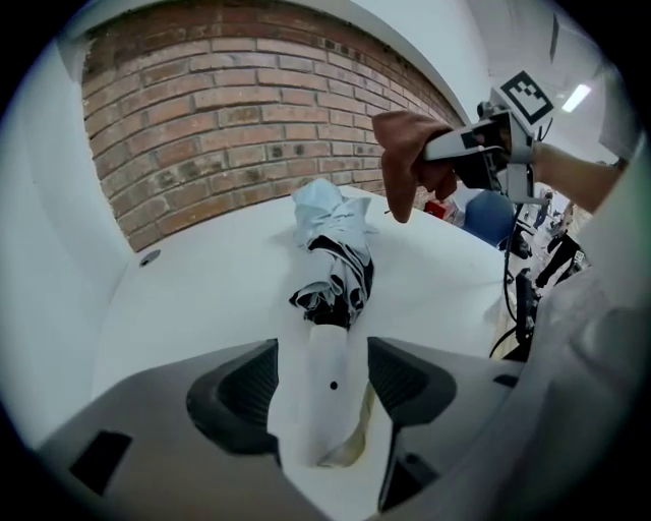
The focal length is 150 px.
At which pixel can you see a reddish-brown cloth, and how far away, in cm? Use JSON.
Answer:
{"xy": [407, 168], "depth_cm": 17.6}

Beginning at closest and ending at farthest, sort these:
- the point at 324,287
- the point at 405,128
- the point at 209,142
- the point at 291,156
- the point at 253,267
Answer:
the point at 324,287 < the point at 405,128 < the point at 253,267 < the point at 209,142 < the point at 291,156

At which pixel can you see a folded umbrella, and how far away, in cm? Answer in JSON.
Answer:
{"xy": [331, 254], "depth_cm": 15.1}

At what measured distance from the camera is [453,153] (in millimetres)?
136

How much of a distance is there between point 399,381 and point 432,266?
0.753 ft

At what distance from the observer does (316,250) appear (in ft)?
0.532

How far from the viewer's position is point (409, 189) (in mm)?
194

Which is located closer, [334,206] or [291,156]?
[334,206]

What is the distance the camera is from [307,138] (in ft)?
1.470

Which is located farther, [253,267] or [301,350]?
[253,267]

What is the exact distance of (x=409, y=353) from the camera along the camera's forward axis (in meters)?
0.062

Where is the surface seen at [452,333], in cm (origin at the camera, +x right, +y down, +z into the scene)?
(14.6, 8.2, 14.1)

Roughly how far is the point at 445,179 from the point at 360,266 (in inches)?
7.49

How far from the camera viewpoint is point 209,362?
0.157 feet

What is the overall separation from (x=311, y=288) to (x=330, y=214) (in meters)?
0.114

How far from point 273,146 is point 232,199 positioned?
0.695 ft

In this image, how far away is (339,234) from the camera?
167 millimetres

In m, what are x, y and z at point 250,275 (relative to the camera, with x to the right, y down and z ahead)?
(-0.117, 0.019, 0.225)

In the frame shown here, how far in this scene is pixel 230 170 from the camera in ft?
1.209
